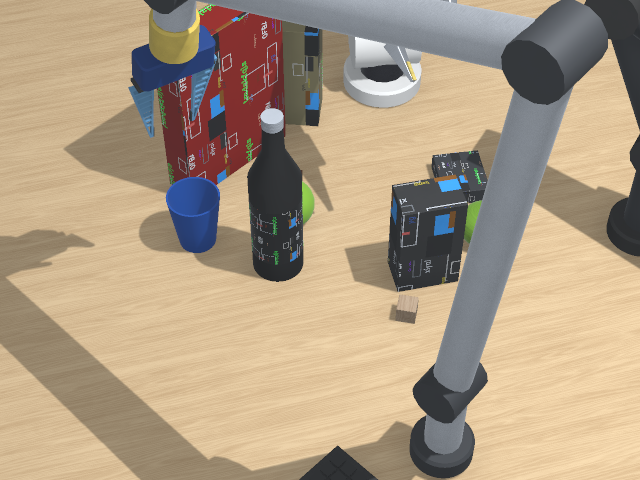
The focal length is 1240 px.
Operator: Along the viewing direction, how far away is the box near (426, 232)? Round it. Reply in plain English.
Robot: 6 feet.
Operator: Depth estimate for the cup near (191, 203), please. Round it. Reply in plain English.
Robot: I'd say 6 feet.
Operator: I want to know how far pixel (243, 162) is from the camera. Round it. Reply in plain English.
Robot: The depth is 7 feet.
Operator: Distance, the cup near (191, 203) to pixel (194, 369)? Round it. Reply in plain English.
Robot: That's roughly 1 foot.
Operator: Give the depth of pixel (194, 369) relative to the camera. Round it. Reply in plain English.
Robot: 6 feet or so.
Operator: At what distance from the camera does pixel (456, 216) appear? Round it. Reply in plain English.
Robot: 6 feet, roughly.
